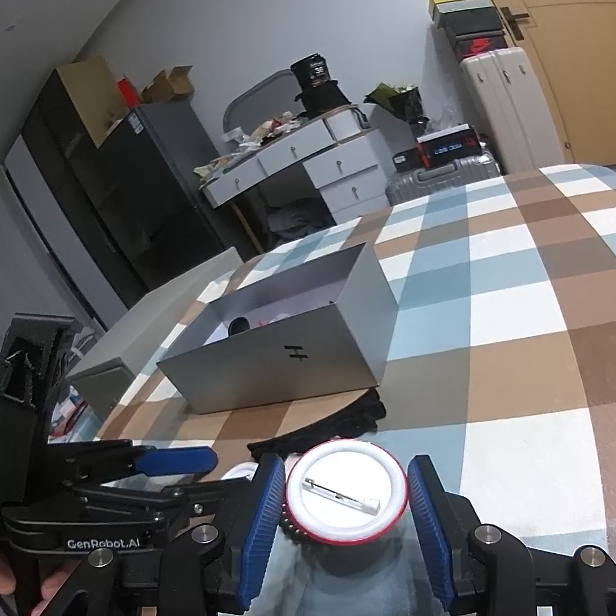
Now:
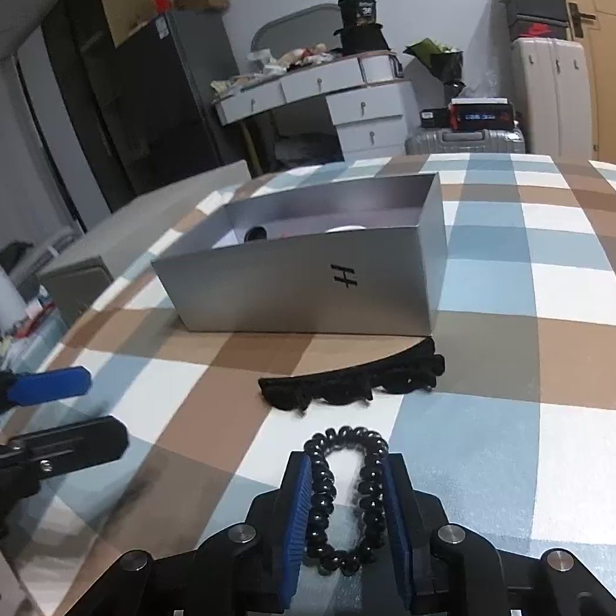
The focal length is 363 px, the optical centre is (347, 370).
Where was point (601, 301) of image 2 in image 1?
[534, 314]
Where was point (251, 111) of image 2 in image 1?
[237, 190]
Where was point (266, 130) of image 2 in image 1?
[256, 205]
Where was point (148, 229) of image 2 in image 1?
[158, 325]
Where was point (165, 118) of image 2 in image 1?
[159, 210]
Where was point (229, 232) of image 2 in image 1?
[218, 325]
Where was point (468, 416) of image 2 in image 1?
[405, 446]
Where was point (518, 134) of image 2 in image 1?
[487, 156]
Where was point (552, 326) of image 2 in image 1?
[484, 351]
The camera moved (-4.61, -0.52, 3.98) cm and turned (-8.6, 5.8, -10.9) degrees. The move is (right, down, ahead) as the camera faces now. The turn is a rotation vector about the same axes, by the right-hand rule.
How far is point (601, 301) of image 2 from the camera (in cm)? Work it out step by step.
Match in image 1: (534, 314)
Lens distortion: too large to triangulate
Estimated depth ≈ 17.9 cm
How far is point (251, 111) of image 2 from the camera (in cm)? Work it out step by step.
Match in image 1: (237, 190)
Lens distortion: too large to triangulate
Estimated depth ≈ 142.8 cm
